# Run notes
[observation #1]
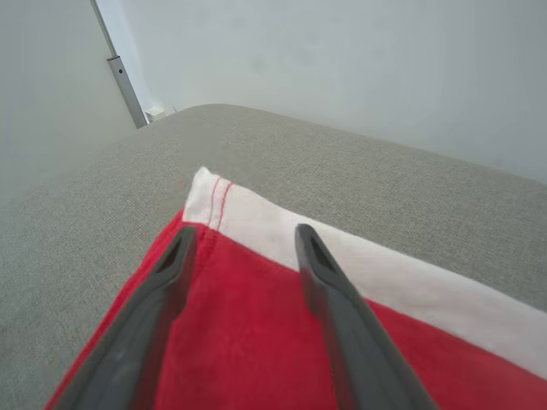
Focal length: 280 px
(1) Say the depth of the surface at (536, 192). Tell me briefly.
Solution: Roughly 226 millimeters.
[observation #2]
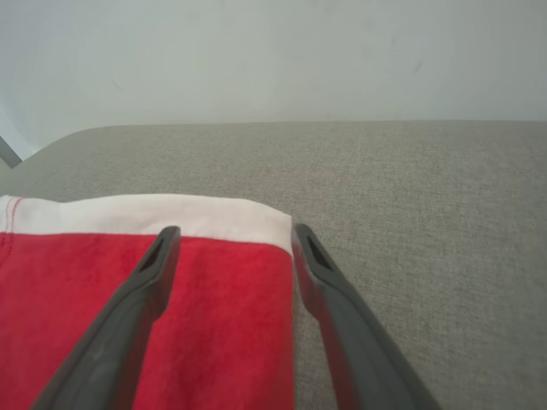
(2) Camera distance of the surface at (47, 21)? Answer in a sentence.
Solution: It's 489 millimeters away.
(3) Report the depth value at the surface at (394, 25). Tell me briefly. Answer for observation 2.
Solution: Roughly 341 millimeters from the viewpoint.
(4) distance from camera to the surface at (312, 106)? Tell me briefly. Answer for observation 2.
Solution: Around 442 millimeters.
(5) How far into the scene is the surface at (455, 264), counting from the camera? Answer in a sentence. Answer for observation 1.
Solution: I'd say 172 millimeters.
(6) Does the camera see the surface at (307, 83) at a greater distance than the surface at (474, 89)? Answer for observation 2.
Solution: Yes.
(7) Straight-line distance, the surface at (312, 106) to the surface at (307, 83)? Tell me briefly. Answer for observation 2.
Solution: About 35 millimeters, straight-line.
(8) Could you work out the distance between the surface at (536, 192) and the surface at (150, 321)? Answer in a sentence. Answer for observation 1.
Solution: I get 288 millimeters.
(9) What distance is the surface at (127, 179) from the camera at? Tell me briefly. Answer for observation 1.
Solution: 293 millimeters.
